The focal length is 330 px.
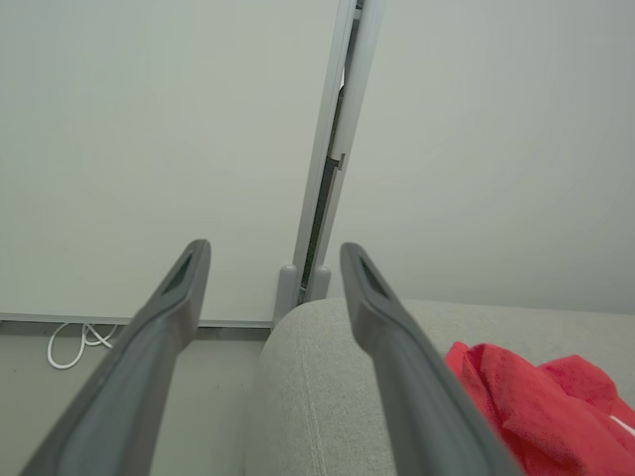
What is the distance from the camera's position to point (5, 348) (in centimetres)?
64.9

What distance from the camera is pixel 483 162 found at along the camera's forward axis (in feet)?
2.442

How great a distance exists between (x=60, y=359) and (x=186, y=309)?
2.726 feet

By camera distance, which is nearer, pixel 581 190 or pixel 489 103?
pixel 489 103

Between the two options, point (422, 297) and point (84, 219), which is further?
point (422, 297)

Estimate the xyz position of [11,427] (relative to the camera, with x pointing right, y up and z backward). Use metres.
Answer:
(-0.546, -0.342, -0.512)

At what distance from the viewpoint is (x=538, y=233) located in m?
0.866

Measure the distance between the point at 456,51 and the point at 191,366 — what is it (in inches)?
33.40

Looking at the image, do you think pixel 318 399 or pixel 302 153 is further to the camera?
pixel 302 153

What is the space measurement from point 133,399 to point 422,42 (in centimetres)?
70.5

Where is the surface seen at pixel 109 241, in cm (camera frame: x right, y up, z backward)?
(-42.5, -0.6, -62.9)

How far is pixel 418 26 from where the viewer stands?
0.594m

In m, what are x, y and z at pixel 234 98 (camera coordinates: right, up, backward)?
(-0.149, 0.251, -0.577)

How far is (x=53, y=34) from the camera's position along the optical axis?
1.527ft

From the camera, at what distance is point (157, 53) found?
1.695 ft

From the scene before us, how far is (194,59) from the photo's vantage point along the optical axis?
0.534 m

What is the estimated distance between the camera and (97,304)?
684mm

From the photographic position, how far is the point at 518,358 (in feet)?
0.834

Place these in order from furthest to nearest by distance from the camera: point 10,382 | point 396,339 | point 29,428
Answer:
1. point 10,382
2. point 29,428
3. point 396,339

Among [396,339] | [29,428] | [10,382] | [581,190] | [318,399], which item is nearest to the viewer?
[396,339]

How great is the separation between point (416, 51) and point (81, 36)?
574mm

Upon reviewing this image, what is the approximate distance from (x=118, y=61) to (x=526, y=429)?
2.246 ft

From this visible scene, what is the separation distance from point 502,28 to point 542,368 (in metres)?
0.625
